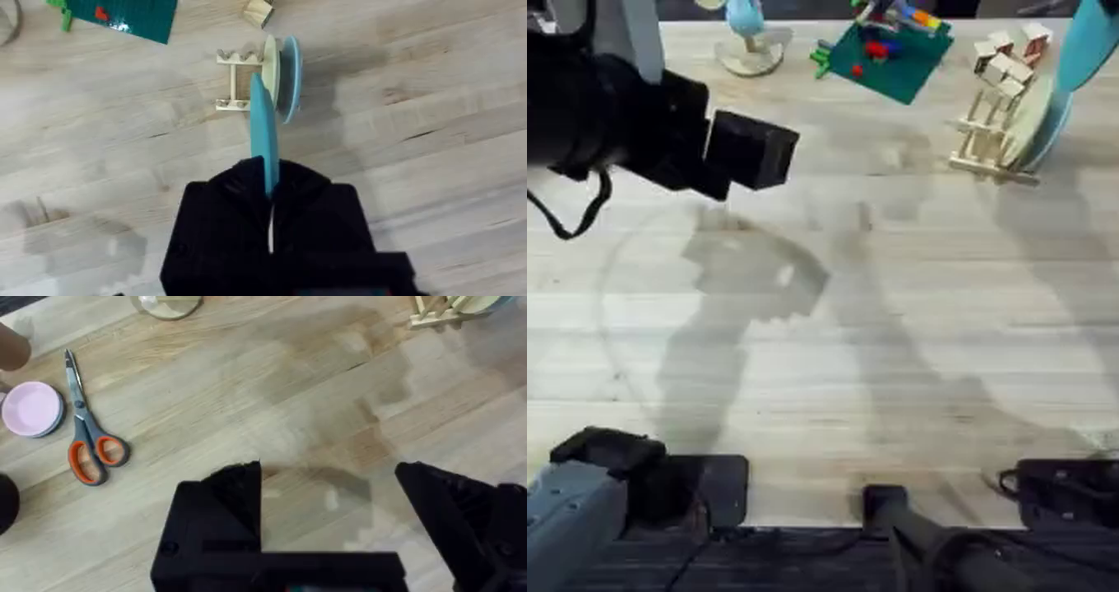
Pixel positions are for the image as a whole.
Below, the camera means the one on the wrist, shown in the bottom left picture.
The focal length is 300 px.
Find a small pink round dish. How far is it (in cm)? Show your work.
Pixel: (32, 408)
Edge pixels: (33, 381), (33, 437)
Size in the image = 437 - 381 = 56 px
True size ≈ 8.0 cm
Distance = focal length × true size / size in the image = 300 × 8.0 / 56 = 42.9 cm
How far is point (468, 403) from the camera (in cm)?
43.6
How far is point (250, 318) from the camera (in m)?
0.461
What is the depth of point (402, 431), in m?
0.429
